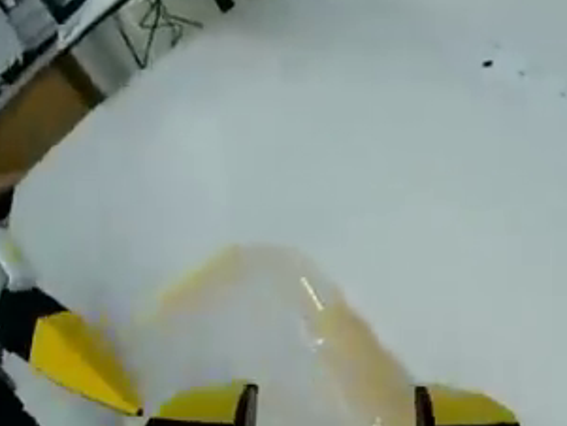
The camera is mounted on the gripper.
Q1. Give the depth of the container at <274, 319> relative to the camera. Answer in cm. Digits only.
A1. 25.2

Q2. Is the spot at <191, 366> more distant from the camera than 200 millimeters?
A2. Yes.

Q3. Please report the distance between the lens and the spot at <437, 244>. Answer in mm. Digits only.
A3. 235

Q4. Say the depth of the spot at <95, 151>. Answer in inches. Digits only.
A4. 20.8

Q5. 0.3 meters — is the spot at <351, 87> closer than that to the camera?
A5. No.

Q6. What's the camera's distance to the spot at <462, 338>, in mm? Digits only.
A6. 195

